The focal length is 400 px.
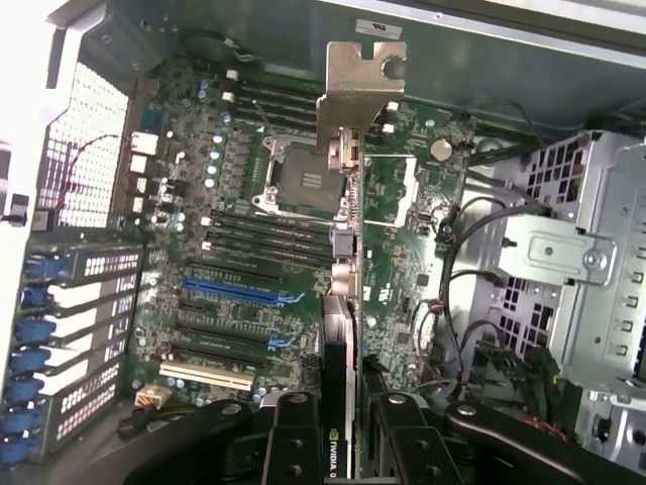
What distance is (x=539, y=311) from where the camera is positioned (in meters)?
0.326

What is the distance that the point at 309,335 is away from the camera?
1.236 ft

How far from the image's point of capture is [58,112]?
9.13 inches

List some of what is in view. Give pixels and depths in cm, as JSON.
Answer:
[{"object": "gpu", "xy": [341, 333], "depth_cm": 13.6}]

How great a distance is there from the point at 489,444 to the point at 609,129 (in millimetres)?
322

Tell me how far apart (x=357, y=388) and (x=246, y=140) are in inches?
11.43

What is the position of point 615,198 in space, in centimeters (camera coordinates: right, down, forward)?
(22.4, -3.7, 30.0)

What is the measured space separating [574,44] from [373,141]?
0.173m

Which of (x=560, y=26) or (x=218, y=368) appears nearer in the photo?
(x=560, y=26)

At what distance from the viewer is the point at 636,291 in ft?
0.991

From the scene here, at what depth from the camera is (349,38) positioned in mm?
283

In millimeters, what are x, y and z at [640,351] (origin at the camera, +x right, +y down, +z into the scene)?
(246, 80, 304)

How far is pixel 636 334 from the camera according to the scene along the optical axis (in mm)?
303

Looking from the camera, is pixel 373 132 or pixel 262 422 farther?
pixel 373 132

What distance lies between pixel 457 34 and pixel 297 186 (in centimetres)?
18.3

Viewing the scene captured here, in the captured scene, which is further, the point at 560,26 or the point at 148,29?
the point at 148,29

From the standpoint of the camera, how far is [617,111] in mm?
308

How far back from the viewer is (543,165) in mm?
364
